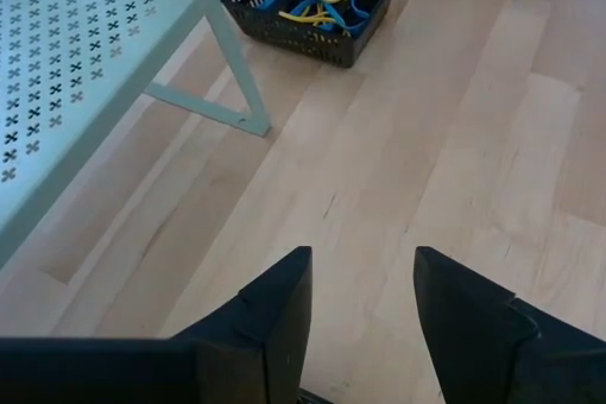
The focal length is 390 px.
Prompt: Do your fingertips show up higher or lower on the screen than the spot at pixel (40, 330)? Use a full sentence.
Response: The fingertips are higher in the photo.

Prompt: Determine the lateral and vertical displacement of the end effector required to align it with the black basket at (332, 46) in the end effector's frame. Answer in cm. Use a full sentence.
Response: The sideways and vertical offset from the gripper's axis to the black basket at (332, 46) is 0.6 cm to the left and 6.5 cm up.

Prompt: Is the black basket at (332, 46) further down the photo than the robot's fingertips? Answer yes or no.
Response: No.

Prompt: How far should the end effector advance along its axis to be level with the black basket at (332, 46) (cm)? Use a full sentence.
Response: Along where the gripper points, the separation between its tips and the black basket at (332, 46) is 28.7 cm.

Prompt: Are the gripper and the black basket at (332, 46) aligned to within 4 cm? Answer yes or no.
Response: no

